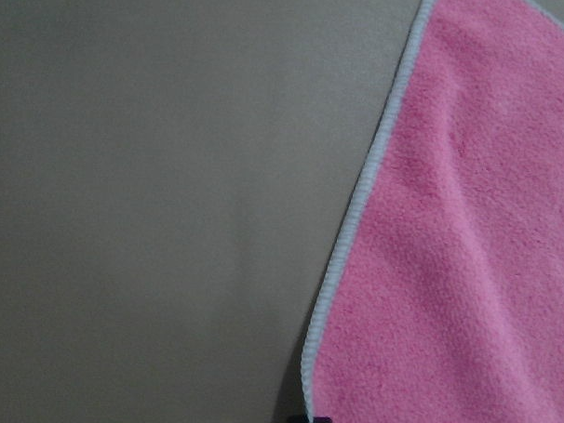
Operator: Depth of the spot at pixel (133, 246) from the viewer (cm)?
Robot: That's 15.5cm.
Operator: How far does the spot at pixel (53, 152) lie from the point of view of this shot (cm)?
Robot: Its depth is about 15.1cm.
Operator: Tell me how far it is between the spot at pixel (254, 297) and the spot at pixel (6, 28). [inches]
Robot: That's roughly 5.2in.
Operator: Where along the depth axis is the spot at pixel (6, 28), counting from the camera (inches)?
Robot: Its depth is about 6.0in.
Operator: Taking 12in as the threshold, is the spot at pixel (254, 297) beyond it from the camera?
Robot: no
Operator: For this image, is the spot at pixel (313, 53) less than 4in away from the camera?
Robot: no
